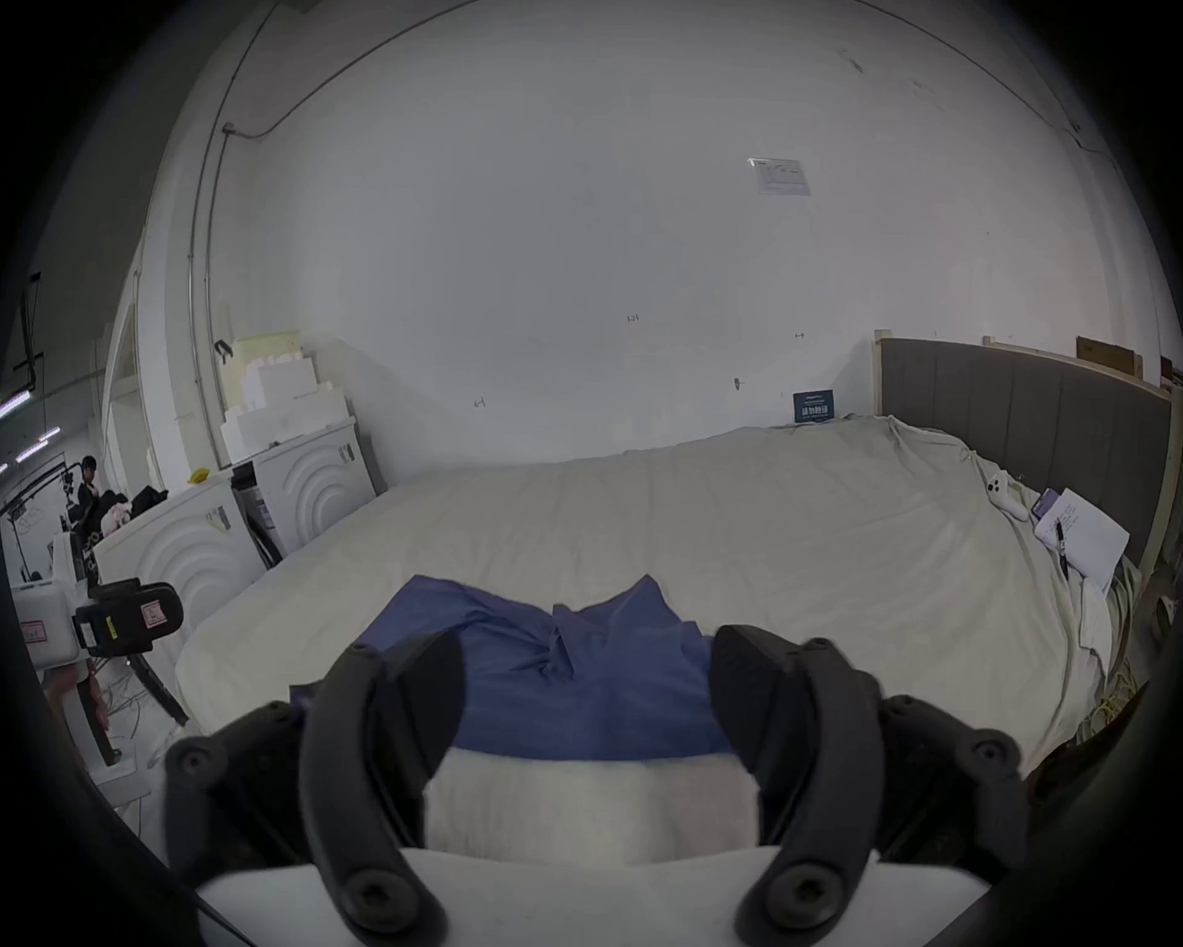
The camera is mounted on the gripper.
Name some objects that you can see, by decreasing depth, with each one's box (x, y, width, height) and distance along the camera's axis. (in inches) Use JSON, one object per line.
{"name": "dark blue sign", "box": [793, 390, 42, 33], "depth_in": 45.5}
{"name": "white wavy cabinet", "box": [253, 419, 122, 136], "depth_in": 40.5}
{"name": "blue cloth", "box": [358, 576, 373, 184], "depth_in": 12.8}

